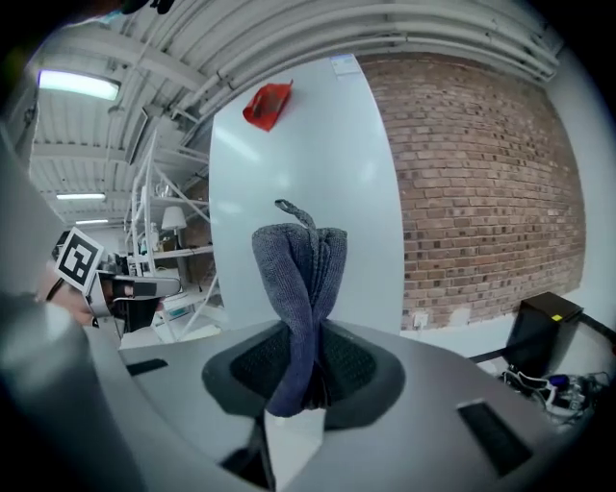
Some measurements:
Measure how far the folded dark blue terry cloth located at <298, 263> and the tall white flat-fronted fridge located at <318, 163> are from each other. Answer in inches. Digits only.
10.3
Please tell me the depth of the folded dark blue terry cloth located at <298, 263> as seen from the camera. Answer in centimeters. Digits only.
9.9
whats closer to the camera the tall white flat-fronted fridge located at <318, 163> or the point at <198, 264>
tall white flat-fronted fridge located at <318, 163>
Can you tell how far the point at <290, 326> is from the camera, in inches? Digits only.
3.6
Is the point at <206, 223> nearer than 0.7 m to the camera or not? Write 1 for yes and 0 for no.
0
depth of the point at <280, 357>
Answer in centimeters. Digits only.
8.3
